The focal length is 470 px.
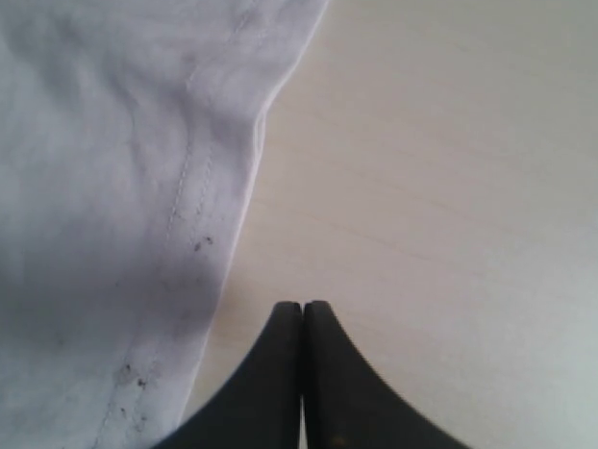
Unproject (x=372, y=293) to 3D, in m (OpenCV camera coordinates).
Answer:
(0.023, 0.021, 0.146)

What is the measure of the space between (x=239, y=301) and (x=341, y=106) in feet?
0.217

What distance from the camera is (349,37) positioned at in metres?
0.142

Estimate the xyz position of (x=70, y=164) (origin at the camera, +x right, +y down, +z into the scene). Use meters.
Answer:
(-0.063, -0.017, 0.132)

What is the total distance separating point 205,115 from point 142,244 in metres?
0.041

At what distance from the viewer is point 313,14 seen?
140 millimetres

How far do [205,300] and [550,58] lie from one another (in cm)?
13.2

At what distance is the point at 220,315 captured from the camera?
140 millimetres

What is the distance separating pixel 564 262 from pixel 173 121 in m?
0.130

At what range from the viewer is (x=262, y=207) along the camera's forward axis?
0.141 m

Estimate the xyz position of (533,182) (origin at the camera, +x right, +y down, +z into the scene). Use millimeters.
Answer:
(75, -14, 152)

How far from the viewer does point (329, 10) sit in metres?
0.141

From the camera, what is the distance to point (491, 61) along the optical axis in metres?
0.149

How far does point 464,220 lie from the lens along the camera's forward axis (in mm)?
150

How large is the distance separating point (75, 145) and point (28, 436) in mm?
80

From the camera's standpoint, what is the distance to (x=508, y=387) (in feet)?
0.504

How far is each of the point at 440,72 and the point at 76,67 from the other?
10.7cm

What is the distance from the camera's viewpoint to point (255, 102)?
0.137 meters
